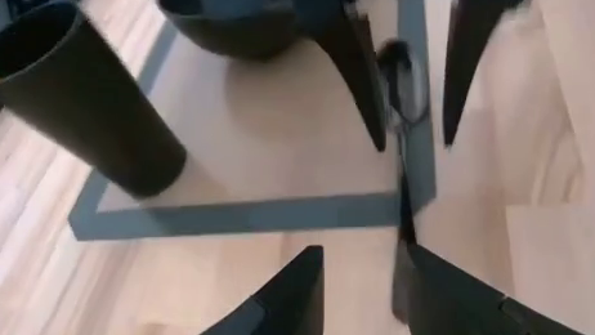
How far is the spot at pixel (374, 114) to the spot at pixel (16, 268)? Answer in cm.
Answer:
31
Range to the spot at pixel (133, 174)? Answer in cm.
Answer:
32
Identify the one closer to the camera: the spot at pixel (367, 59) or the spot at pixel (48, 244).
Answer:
spot at pixel (367, 59)
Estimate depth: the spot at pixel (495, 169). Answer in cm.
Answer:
26
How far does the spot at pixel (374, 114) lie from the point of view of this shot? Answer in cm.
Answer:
22
